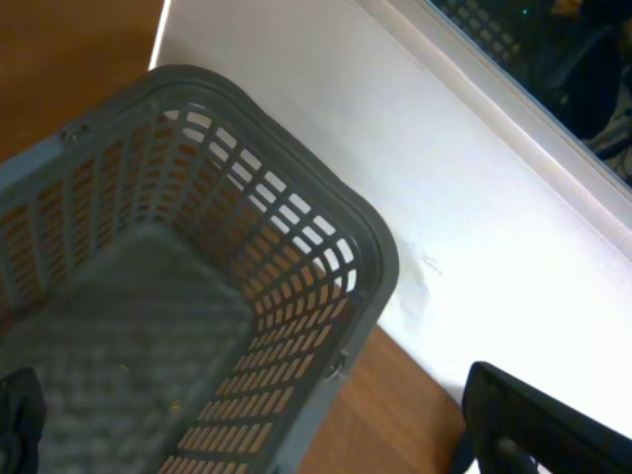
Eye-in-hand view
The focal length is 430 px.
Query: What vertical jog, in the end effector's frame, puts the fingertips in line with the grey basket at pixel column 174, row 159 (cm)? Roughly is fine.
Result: Go 7 centimeters down.
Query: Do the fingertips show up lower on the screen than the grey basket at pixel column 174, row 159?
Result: Yes.
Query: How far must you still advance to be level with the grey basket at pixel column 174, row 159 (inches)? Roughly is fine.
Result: 16 inches in the pointing direction.
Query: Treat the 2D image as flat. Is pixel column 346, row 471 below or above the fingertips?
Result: In the 2D image, pixel column 346, row 471 is below the fingertips.
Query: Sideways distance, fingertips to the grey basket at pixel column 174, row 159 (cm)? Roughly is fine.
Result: 10 centimeters left, more or less.
